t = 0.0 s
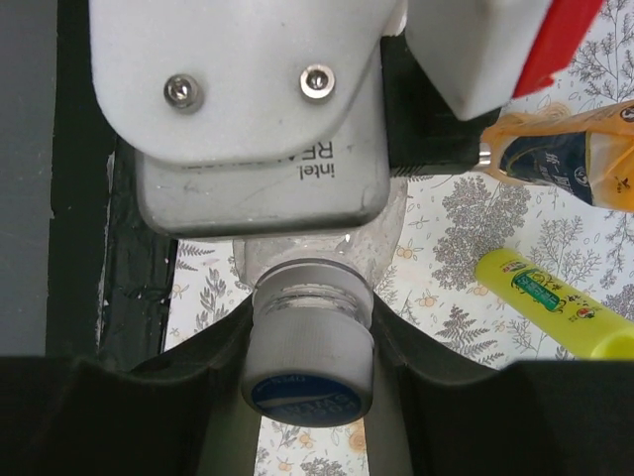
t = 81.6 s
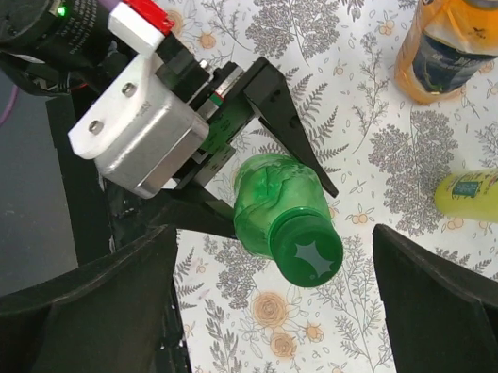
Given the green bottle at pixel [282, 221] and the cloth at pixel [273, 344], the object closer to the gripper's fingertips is the green bottle.
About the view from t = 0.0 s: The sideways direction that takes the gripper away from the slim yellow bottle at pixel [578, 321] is left.
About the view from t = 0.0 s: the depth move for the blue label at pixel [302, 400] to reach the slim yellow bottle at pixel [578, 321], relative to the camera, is farther
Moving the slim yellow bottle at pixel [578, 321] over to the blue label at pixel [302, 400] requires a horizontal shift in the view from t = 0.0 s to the left.
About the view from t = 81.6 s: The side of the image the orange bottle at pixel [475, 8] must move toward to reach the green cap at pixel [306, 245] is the left.
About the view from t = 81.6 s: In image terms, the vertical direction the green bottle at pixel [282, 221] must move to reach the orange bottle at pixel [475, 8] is up.
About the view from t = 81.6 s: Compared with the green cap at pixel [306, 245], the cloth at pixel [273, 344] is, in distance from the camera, farther.
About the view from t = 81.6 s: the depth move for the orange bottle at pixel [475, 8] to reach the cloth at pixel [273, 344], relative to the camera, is farther
